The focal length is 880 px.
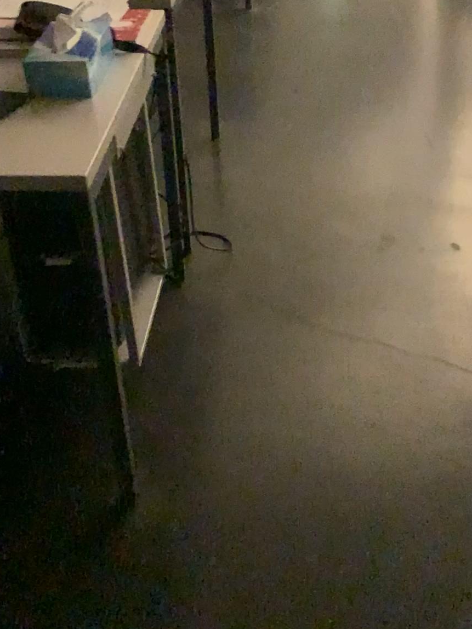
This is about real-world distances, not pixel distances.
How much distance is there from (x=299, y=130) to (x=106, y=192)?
1.63 meters

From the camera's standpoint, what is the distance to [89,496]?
1.80 m

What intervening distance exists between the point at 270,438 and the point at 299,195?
1056 mm

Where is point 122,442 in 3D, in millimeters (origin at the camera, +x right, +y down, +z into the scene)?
(-216, 244, 1738)

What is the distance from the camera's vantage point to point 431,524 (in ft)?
5.54

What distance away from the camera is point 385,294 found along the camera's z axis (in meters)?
2.28

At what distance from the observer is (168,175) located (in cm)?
226

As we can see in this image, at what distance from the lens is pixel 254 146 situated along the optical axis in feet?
9.91

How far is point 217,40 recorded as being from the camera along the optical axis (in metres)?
3.82

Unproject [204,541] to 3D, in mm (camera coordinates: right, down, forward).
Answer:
(-56, 419, 1694)

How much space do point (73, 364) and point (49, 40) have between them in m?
0.66

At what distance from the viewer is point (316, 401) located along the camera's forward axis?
1973mm

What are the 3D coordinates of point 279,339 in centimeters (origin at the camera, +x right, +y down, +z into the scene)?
(11, 6, 216)

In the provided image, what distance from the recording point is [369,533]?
1.68m

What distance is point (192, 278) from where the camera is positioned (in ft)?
7.84
